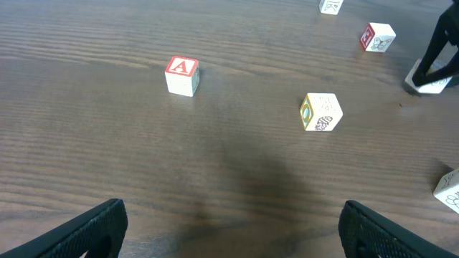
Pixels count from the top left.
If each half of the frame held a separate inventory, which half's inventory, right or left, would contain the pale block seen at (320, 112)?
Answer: right
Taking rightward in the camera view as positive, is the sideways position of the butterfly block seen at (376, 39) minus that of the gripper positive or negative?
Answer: positive
